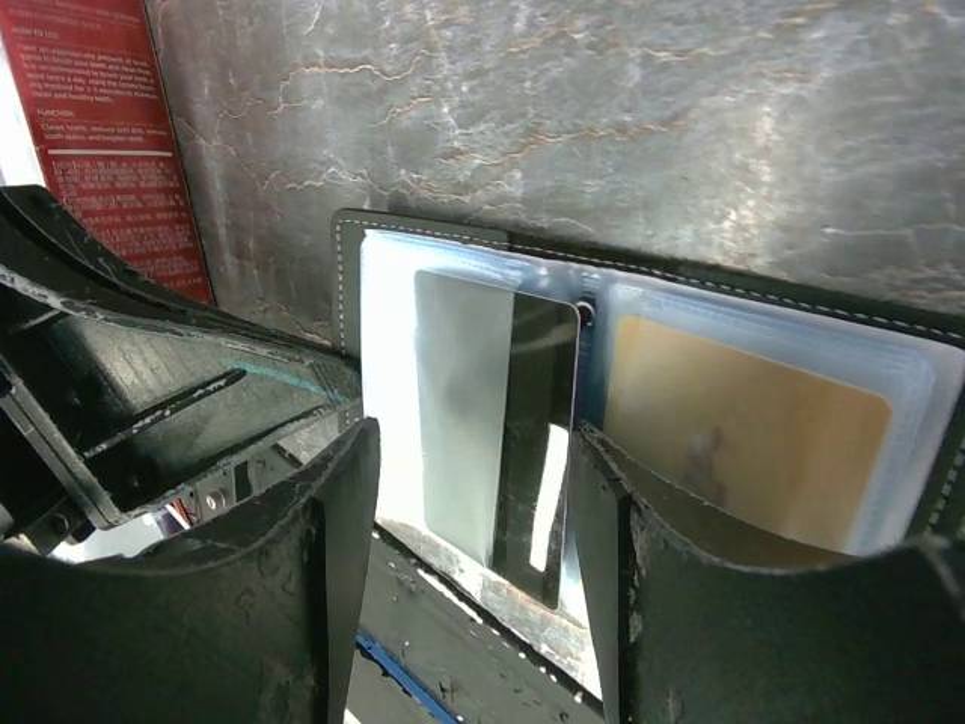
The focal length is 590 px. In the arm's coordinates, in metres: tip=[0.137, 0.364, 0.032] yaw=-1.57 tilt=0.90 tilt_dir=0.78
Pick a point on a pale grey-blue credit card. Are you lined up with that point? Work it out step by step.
Pale grey-blue credit card: at (490, 429)
Going straight down, the gripper lands at: (497, 421)
Error right in the picture ≈ -0.002 m
Error up in the picture ≈ -0.003 m
Picture right, in the arm's axes = (cos(yaw), sin(yaw)) = (cos(-1.57), sin(-1.57)) = (0.001, -1.000)
Picture up, in the arm's axes = (-sin(yaw), cos(yaw)) = (1.000, 0.001)
Move = error right × picture right + error up × picture up = -0.002 × (0.001, -1.000) + (-0.003) × (1.000, 0.001) = (-0.003, 0.002) m
Goal = tip + move = (0.137, 0.364) + (-0.003, 0.002) = (0.134, 0.366) m
Distance to move = √((-0.003)² + 0.002²) = 0.004 m
Lined up (within 0.02 m)? 0.004 < 0.02, so yes
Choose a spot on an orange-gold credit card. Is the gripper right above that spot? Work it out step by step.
Orange-gold credit card: at (739, 436)
Going straight down, the gripper lands at: (497, 421)
Error right in the picture ≈ 0.060 m
Error up in the picture ≈ 0.011 m (measured in the arm's xy plane; from this camera angle, the point appears below the landing spot)
Picture right, in the arm's axes = (cos(yaw), sin(yaw)) = (cos(-1.57), sin(-1.57)) = (0.001, -1.000)
Picture up, in the arm's axes = (-sin(yaw), cos(yaw)) = (1.000, 0.001)
Move = error right × picture right + error up × picture up = 0.060 × (0.001, -1.000) + 0.011 × (1.000, 0.001) = (0.011, -0.060) m
Goal = tip + move = (0.137, 0.364) + (0.011, -0.060) = (0.148, 0.304) m
Distance to move = √(0.011² + (-0.060)²) = 0.061 m
Lined up (within 0.02 m)? 0.061 ≥ 0.02, so no
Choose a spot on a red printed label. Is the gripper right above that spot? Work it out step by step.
Red printed label: at (107, 136)
Going straight down, the gripper lands at: (497, 421)
Error right in the picture ≈ -0.183 m
Error up in the picture ≈ 0.081 m
Picture right, in the arm's axes = (cos(yaw), sin(yaw)) = (cos(-1.57), sin(-1.57)) = (0.001, -1.000)
Picture up, in the arm's axes = (-sin(yaw), cos(yaw)) = (1.000, 0.001)
Move = error right × picture right + error up × picture up = -0.183 × (0.001, -1.000) + 0.081 × (1.000, 0.001) = (0.081, 0.183) m
Goal = tip + move = (0.137, 0.364) + (0.081, 0.183) = (0.218, 0.547) m
Distance to move = √(0.081² + 0.183²) = 0.200 m
Lined up (within 0.02 m)? 0.200 ≥ 0.02, so no
